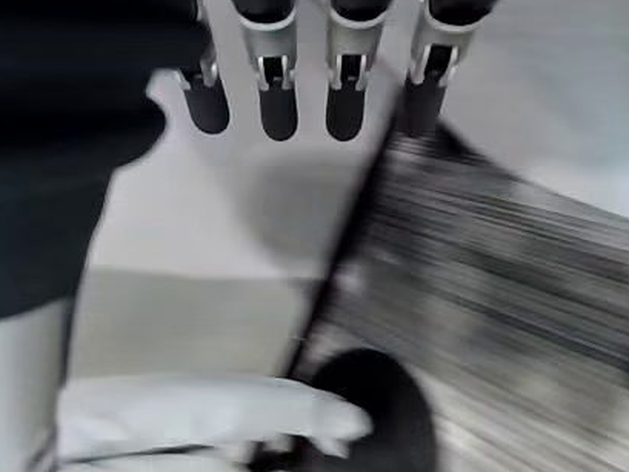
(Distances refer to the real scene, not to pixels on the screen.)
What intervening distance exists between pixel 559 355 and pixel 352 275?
13.00 inches

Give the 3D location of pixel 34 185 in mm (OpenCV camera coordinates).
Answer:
(-37, -7, 63)

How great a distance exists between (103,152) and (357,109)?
142mm

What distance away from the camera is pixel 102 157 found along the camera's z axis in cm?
6.6

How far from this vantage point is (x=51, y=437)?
0.369 feet

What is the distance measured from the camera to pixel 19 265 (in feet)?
0.27

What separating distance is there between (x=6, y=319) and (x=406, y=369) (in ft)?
2.34

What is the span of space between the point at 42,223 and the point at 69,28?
3.2 centimetres

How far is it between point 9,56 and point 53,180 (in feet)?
0.06

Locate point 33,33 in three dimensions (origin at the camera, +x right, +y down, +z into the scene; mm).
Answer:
(-31, -22, 51)

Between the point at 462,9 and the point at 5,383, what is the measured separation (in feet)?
0.47

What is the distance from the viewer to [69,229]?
0.08 m

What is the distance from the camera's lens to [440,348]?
28.28 inches

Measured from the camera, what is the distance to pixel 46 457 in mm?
114

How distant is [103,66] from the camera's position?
5.9cm

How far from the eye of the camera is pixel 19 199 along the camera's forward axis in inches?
2.49

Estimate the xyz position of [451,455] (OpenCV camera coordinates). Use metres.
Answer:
(0.184, 0.296, 0.684)

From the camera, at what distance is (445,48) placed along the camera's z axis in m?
0.15
